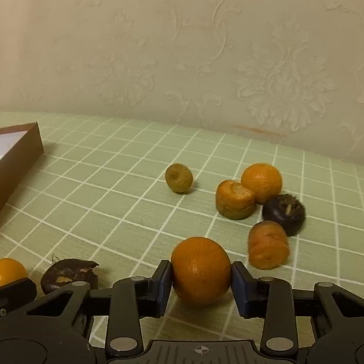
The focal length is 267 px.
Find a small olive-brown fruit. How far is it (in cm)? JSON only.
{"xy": [179, 178], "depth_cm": 25.1}
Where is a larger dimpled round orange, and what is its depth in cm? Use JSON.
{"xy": [201, 270], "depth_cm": 12.9}
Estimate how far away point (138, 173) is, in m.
0.289
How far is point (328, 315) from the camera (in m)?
0.068
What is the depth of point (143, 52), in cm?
36.5
